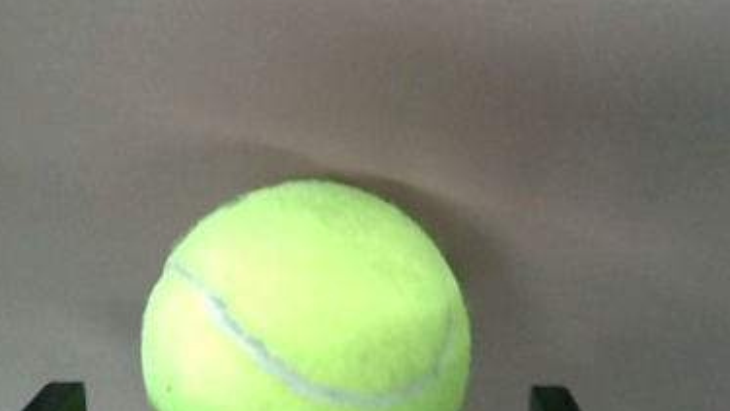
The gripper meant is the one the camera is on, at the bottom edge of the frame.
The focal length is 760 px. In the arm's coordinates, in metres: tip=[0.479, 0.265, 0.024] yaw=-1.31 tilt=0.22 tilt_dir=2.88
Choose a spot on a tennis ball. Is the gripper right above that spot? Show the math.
Tennis ball: pixel (306, 349)
Going straight down, the gripper lands at: (315, 402)
Gap right in the image ~ 0.003 m
Gap up in the image ~ 0.028 m
Image right, in the arm's axes = (cos(yaw), sin(yaw)) = (cos(-1.31), sin(-1.31)) = (0.258, -0.966)
Image up, in the arm's axes = (-sin(yaw), cos(yaw)) = (0.966, 0.258)
Move = gap right * image right + gap up * image up = 0.003 * (0.258, -0.966) + 0.028 * (0.966, 0.258) = (0.028, 0.004) m
Goal = tip + move = (0.479, 0.265) + (0.028, 0.004) = (0.507, 0.269) m
Distance to move = sqrt(0.028**2 + 0.004**2) = 0.028 m
Lined up (within 0.02 m)? 0.028 >= 0.02, so no
